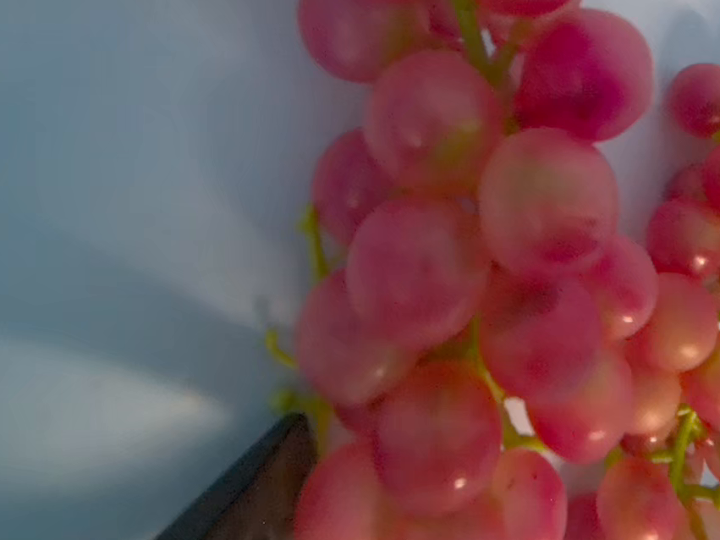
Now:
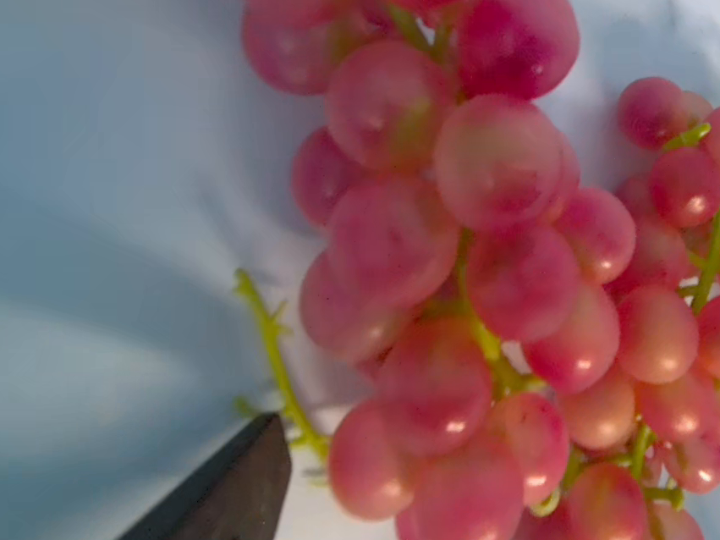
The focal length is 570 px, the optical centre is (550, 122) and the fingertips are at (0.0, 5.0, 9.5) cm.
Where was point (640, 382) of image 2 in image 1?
[686, 372]
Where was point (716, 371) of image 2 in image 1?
out of view
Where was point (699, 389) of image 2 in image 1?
out of view
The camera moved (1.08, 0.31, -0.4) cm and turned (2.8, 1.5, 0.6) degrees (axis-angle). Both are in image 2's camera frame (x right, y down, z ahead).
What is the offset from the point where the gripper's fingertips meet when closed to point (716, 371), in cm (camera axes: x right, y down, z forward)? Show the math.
Match in image 1: out of view, so can't triangulate
Depth ~ 13.4 cm
Right of the camera ~ 3.9 cm
Down from the camera ~ 5.5 cm
From the fingertips = (right, down, depth) - fingertips = (3.9, 5.5, 13.4) - (0.0, 5.0, 9.5) = (3.9, 0.5, 3.9) cm
Between the fingers? no
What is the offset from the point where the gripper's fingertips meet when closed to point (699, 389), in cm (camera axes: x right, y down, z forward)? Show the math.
Match in image 1: out of view, so can't triangulate
Depth ~ 13.1 cm
Right of the camera ~ 3.4 cm
Down from the camera ~ 5.8 cm
From the fingertips = (right, down, depth) - fingertips = (3.4, 5.8, 13.1) - (0.0, 5.0, 9.5) = (3.4, 0.8, 3.6) cm
Between the fingers? no
